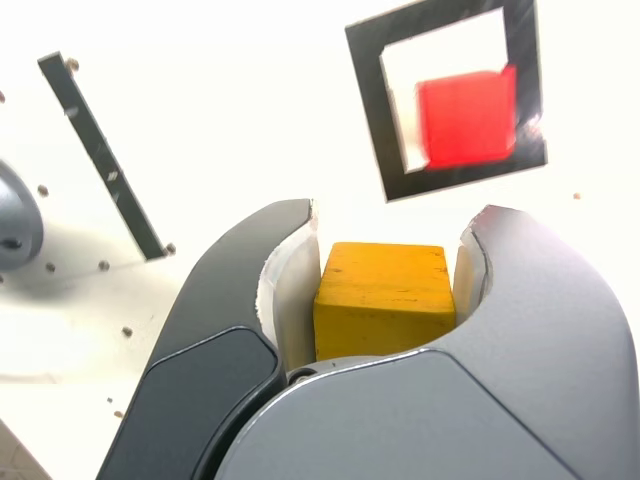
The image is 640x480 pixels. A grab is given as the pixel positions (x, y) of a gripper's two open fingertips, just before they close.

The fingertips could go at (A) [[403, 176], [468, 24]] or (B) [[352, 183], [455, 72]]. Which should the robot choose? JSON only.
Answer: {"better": "A", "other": "finger_hits_object"}

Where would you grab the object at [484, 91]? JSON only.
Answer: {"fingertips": [[397, 122], [518, 102]]}

